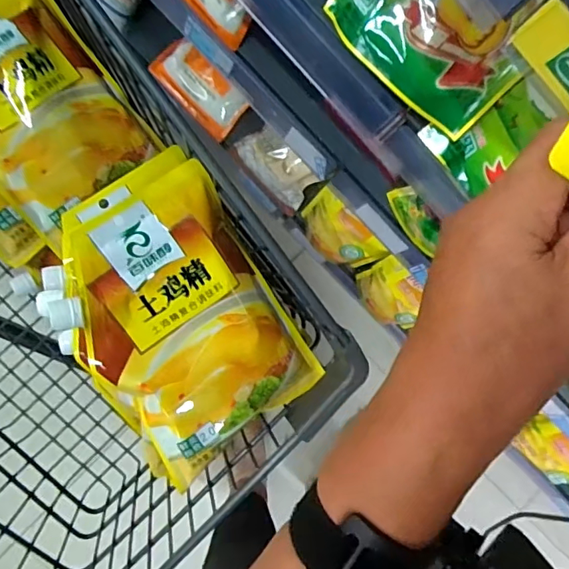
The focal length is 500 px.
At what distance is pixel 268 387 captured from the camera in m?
0.403

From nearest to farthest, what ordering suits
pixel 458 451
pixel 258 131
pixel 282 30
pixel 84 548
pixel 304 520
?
1. pixel 458 451
2. pixel 304 520
3. pixel 282 30
4. pixel 84 548
5. pixel 258 131

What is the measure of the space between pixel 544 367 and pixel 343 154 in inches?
20.68

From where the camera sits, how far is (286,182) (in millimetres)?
854

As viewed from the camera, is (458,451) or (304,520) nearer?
(458,451)

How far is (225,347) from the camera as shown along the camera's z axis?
1.240ft

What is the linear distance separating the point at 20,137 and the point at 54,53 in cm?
7.8

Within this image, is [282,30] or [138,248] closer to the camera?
[138,248]

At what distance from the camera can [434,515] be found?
0.177m

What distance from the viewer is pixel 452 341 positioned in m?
0.177

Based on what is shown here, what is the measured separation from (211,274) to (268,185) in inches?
20.72

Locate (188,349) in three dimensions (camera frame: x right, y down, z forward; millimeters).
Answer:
(-70, 48, 368)

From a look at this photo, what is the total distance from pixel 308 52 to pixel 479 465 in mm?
389

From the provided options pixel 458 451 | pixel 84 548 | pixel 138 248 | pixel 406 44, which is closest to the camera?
pixel 458 451

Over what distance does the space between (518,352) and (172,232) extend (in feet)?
0.843

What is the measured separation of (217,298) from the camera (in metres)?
0.375

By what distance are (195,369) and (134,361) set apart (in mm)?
43

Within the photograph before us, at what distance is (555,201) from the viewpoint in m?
0.180

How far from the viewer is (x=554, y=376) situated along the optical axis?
0.170 meters

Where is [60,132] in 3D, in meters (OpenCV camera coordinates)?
(-0.189, -0.128, 0.423)

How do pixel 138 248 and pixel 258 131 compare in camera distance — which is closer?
pixel 138 248

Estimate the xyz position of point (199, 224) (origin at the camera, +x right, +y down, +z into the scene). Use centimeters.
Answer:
(-6.2, -4.4, 37.1)

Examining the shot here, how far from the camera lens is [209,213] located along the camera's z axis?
381 mm
